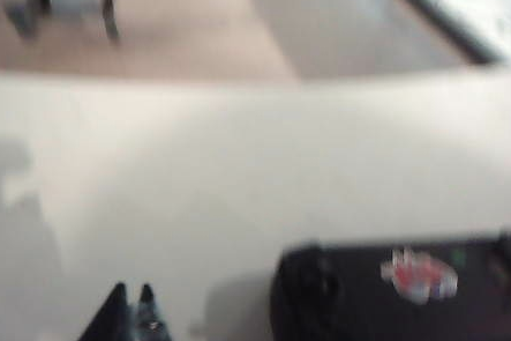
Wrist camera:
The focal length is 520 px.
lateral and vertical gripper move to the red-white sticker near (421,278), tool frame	right by 16.8 cm / down by 20.0 cm
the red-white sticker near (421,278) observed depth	35.3 cm
